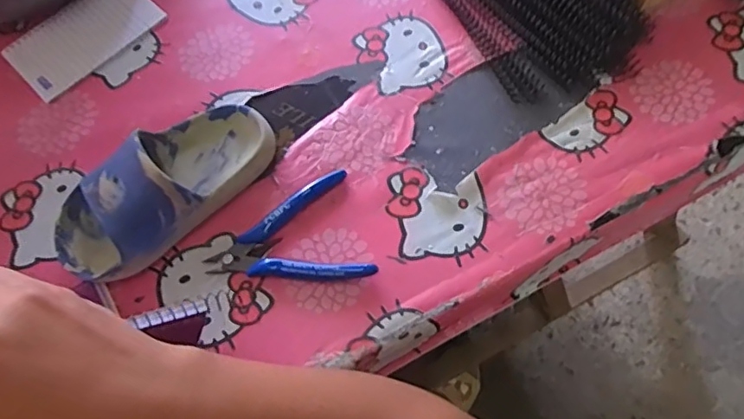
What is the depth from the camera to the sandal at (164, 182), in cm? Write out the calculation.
Opposite edges: (61, 263), (253, 108)
Actual size parallel to the image plane ≈ 18.5 cm
Size in pixels = sqrt((253 - 61)^2 + (263 - 108)^2) = 247 px
Focal length ≈ 570 px
Distance = focal length * actual size / size in pixels = 570 * 18.5 / 247 = 42.7 cm
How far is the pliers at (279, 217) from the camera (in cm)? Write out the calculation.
Opposite edges: (207, 272), (377, 272)
Actual size parallel to the image plane ≈ 12.6 cm
Size in pixels = 377 - 207 = 170 px
Distance = focal length * actual size / size in pixels = 570 * 12.6 / 170 = 42.2 cm
